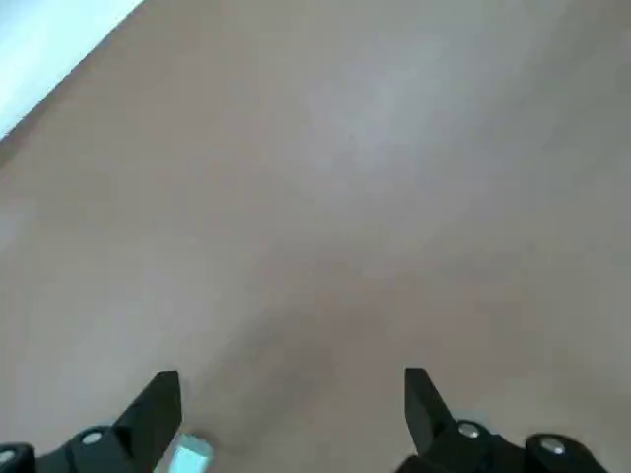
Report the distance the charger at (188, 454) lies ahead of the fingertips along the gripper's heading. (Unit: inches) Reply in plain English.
12.5 in more.

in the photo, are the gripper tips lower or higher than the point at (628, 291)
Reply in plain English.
In the photo, the gripper tips appear lower than the point at (628, 291).

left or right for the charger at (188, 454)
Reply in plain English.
Looks like left.

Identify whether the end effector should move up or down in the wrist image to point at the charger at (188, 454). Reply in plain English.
Camera frame says down.

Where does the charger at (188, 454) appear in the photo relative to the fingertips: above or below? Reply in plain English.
In the photo, the charger at (188, 454) is below the fingertips.

